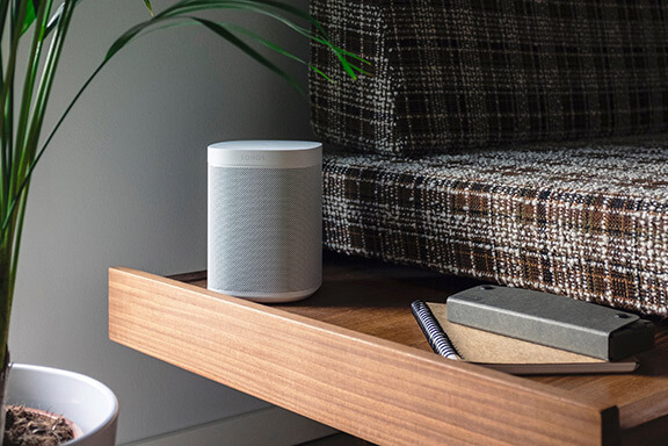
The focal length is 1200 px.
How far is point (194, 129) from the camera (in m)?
1.513
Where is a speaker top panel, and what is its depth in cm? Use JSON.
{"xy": [266, 153], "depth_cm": 123.9}
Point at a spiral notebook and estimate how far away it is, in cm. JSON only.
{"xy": [505, 347], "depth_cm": 109.8}
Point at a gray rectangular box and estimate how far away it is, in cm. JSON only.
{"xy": [552, 322], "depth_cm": 108.6}
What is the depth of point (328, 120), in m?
1.527
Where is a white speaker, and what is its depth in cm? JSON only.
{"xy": [264, 220], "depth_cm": 124.7}
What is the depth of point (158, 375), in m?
1.517
